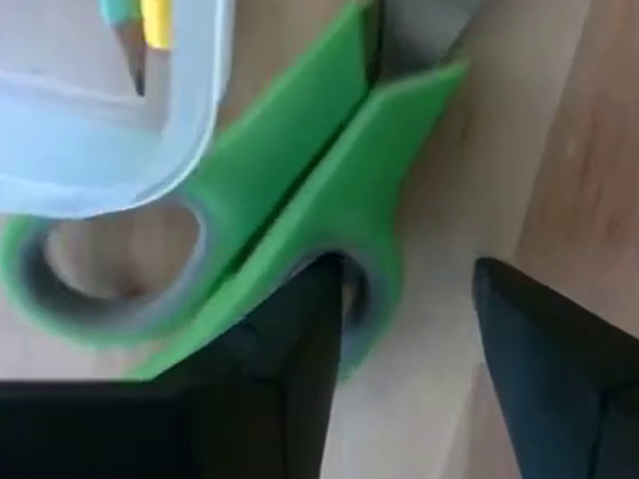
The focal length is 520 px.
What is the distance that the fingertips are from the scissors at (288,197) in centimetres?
3.6
